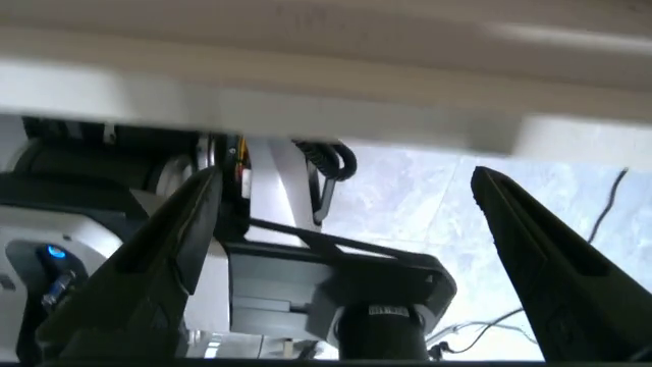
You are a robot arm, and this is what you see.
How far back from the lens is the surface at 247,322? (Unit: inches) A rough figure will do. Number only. 14
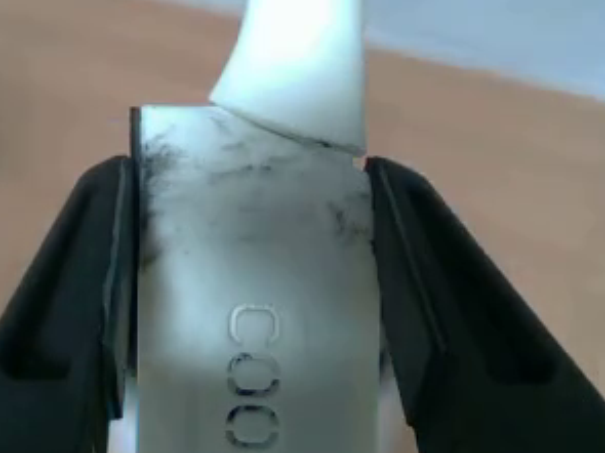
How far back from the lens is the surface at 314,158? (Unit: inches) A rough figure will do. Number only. 5
